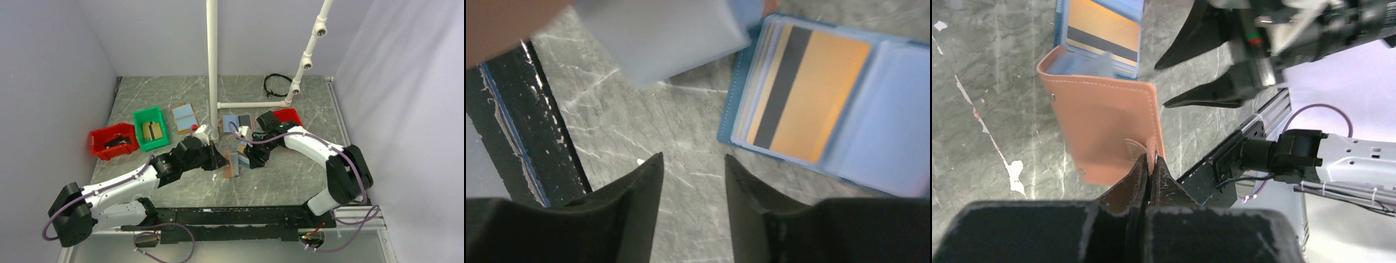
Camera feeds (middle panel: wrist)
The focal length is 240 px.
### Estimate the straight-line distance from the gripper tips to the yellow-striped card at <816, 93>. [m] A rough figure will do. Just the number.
0.09

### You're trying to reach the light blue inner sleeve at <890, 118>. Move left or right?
right

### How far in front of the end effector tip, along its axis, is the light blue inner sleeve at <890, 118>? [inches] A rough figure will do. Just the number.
1

